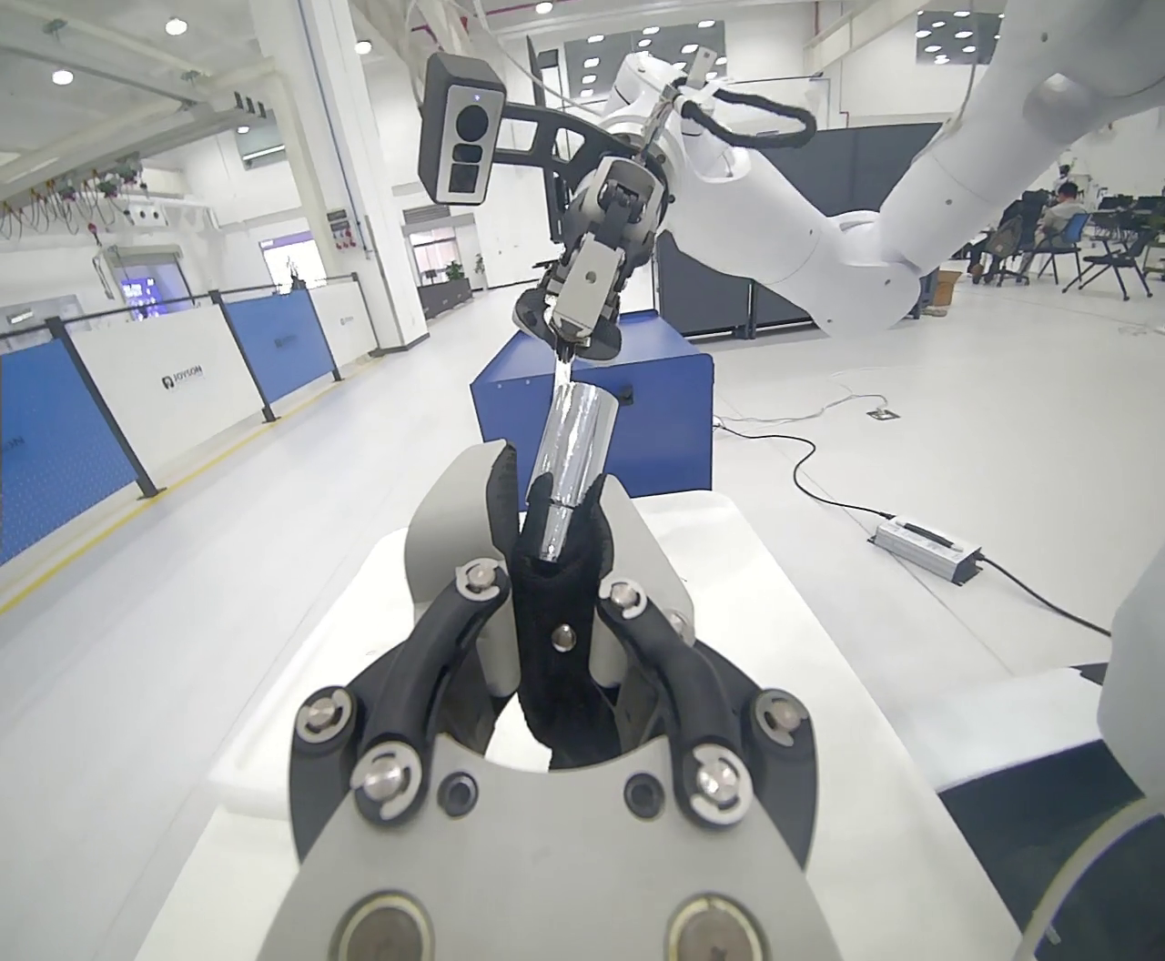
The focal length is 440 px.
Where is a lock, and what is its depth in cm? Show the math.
Position in the image: (572, 456)
Endpoints: (536, 464), (595, 479)
Span in pixels = sqrt((595 - 536)**2 + (479 - 464)**2) = 61 px
Real span ~ 1.8 cm
Distance from the camera = focal length * real span / span in pixels = 440 * 1.8 / 61 = 13.0 cm
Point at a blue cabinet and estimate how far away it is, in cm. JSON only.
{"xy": [655, 410], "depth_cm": 72.9}
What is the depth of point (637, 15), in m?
5.634
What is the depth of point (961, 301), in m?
4.253
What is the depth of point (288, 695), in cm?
42.6
